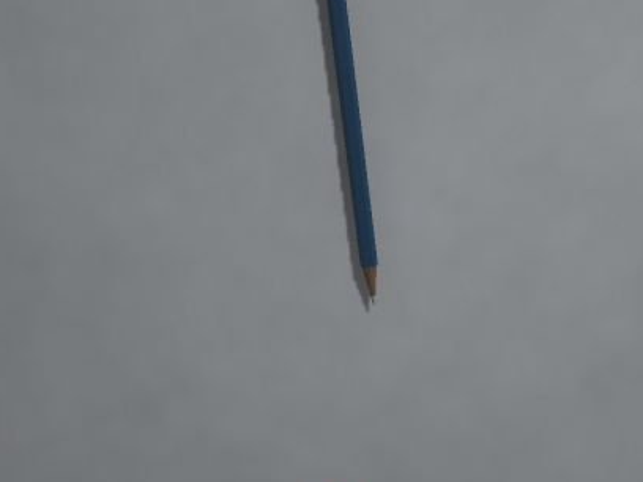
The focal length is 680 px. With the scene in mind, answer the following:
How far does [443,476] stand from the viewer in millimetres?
297

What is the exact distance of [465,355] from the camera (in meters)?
0.287

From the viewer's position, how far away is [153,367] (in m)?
0.294

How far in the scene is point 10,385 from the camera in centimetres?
29.8

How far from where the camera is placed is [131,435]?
0.985ft

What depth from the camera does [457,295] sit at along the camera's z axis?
0.282 metres

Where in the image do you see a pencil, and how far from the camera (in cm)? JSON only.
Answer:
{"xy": [350, 114], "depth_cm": 26.5}
